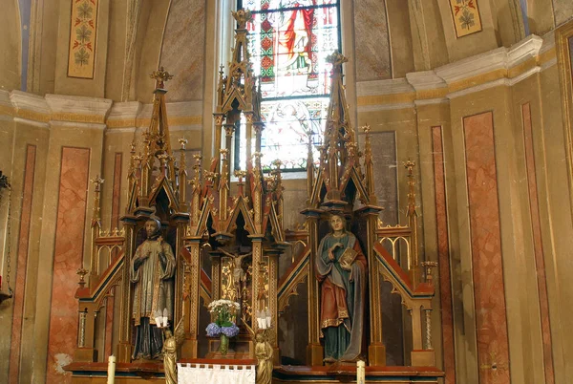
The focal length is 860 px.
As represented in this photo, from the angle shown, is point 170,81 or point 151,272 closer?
point 151,272

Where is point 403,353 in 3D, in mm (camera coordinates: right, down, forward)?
(1669, 2309, 12219)

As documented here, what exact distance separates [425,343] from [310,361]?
164 centimetres

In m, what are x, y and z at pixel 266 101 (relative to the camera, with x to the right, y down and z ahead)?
(-0.32, -1.50, 14.20)

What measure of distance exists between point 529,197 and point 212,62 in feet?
18.5

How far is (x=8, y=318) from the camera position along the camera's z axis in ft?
40.1

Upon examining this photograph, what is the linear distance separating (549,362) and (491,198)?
2.34 metres

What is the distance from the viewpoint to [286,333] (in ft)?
41.5

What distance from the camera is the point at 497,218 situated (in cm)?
1162

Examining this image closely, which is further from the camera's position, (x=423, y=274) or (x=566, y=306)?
(x=423, y=274)

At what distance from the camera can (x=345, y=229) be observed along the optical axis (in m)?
11.5

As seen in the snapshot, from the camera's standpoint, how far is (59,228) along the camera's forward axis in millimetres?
12789

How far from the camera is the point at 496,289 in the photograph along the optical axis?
11.4m

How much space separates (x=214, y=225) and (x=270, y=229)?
777mm

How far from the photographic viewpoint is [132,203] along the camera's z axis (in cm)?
1161

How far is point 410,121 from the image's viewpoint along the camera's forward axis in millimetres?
13133

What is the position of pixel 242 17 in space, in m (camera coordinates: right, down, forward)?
(-0.61, -2.41, 11.85)

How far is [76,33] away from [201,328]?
16.9ft

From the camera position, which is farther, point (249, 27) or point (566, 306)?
point (249, 27)

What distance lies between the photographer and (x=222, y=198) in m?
11.1

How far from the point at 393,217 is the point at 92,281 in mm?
4500
